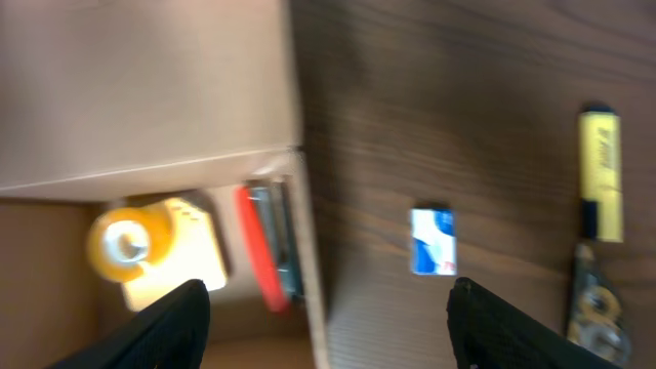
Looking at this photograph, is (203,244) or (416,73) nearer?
(203,244)

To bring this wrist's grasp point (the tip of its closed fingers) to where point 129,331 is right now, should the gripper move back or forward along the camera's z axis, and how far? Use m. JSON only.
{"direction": "back", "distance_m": 0.030}

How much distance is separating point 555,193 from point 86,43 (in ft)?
1.222

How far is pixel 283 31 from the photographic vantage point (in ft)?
0.674

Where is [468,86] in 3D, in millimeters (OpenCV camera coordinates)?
(130, -87, 298)

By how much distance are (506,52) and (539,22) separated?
4.4 cm

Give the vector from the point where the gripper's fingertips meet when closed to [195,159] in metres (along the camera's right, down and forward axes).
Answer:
(-0.075, -0.048, 0.097)

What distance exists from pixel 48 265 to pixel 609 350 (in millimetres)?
429

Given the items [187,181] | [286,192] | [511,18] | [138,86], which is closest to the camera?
[138,86]

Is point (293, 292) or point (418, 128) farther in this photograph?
point (418, 128)

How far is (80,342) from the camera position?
0.256 m

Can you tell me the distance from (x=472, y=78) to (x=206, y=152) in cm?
24.0

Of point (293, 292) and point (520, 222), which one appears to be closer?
point (293, 292)

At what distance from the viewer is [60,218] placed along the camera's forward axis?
0.243 m

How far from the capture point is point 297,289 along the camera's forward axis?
26.3cm

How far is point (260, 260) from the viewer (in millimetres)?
261

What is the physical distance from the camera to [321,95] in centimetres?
29.6

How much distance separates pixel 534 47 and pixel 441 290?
9.29 inches

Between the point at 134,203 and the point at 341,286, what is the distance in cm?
18.8

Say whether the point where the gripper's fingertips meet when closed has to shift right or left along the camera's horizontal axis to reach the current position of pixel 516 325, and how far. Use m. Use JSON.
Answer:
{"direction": "right", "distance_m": 0.039}

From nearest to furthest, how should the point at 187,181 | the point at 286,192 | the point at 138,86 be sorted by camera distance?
the point at 138,86
the point at 187,181
the point at 286,192

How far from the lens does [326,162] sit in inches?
11.43

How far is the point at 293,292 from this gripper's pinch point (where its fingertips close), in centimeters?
18.0

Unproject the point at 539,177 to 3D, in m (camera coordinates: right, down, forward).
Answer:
(0.189, -0.005, 0.291)

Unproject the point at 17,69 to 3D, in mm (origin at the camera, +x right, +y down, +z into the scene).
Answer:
(-186, -69, 200)

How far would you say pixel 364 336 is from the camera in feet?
0.907

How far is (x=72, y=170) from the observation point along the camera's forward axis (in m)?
0.190
